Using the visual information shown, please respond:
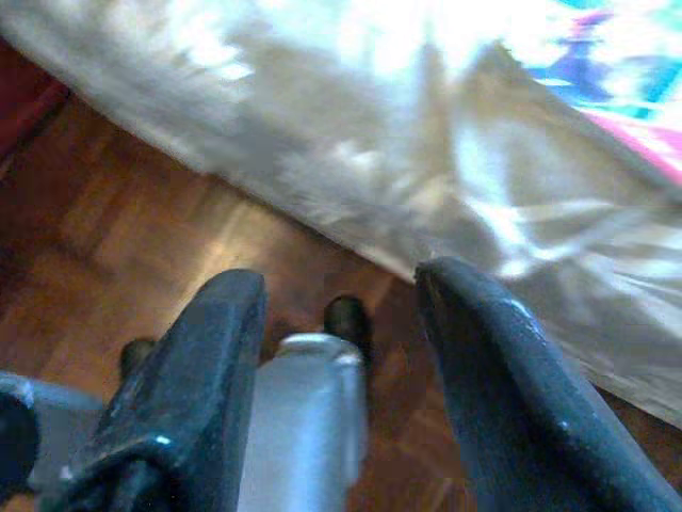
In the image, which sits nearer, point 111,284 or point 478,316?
point 478,316

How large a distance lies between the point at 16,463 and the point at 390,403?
0.489m

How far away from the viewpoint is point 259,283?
0.088 meters

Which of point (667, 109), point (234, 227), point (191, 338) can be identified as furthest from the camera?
point (234, 227)

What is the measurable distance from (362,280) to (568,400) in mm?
605

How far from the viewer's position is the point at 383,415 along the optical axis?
2.194 feet

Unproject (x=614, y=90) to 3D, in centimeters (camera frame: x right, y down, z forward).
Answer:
(13.0, -7.7, 20.0)

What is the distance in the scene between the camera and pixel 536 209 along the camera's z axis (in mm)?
232

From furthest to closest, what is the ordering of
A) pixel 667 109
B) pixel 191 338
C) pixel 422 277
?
1. pixel 667 109
2. pixel 422 277
3. pixel 191 338

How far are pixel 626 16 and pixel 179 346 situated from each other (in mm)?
235

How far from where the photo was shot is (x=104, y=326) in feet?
2.265

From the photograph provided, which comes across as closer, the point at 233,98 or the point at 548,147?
the point at 548,147

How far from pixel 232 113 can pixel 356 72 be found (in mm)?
115

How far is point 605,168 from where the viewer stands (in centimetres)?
21.5

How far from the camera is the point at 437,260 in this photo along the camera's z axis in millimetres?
96

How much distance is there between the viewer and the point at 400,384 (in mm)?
664

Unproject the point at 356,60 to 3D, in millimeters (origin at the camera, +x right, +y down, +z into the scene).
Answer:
(9, -104, 230)

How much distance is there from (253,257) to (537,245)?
49.6 centimetres

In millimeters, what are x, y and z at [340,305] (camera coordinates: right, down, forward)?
(1, 82, 657)

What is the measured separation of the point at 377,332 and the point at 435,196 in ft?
1.397

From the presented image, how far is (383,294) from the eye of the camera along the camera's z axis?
0.660m

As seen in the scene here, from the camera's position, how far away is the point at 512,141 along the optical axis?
0.725ft

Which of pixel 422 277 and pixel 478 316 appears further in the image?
pixel 422 277
